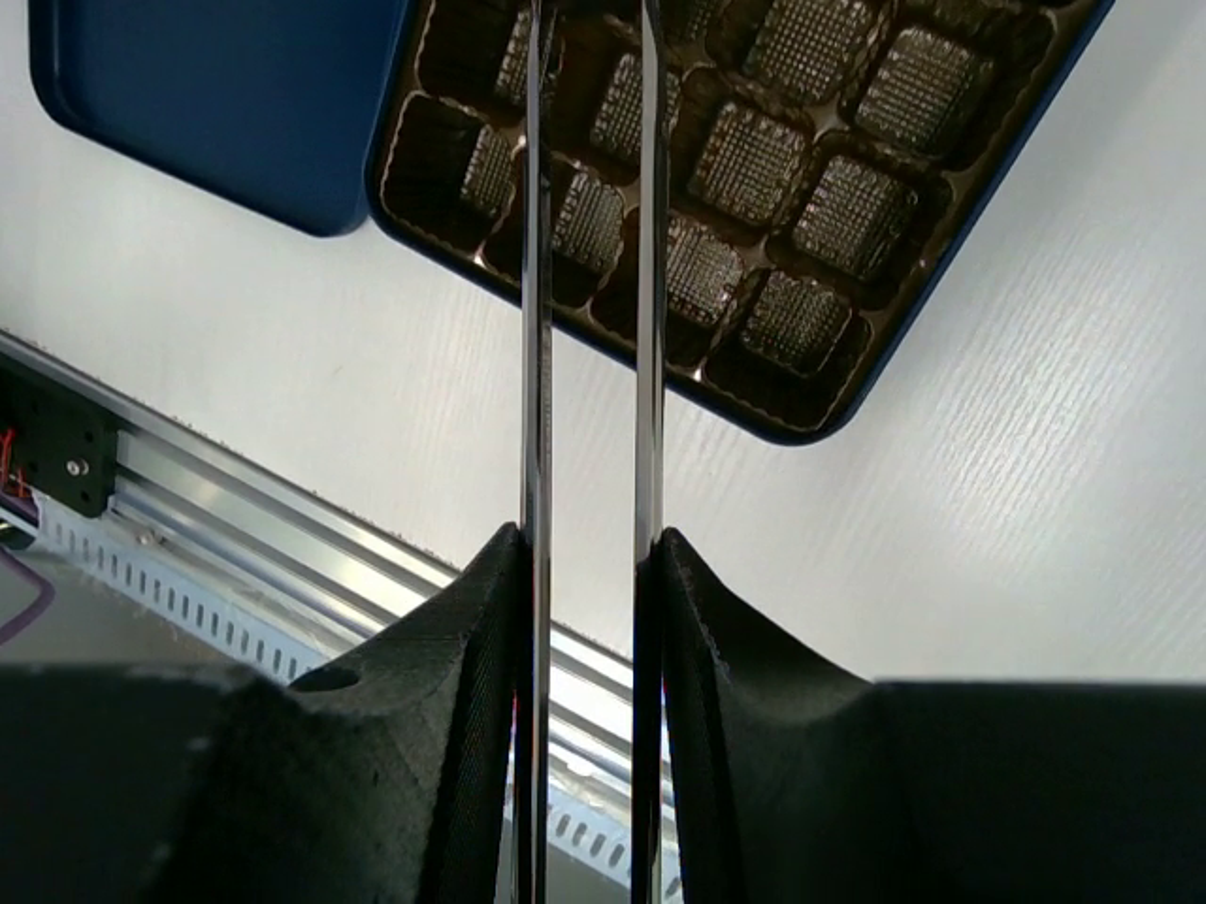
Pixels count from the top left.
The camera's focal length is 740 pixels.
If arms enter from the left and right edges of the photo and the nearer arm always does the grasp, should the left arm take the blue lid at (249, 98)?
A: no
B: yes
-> B
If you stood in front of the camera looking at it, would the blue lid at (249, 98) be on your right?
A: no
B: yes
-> B
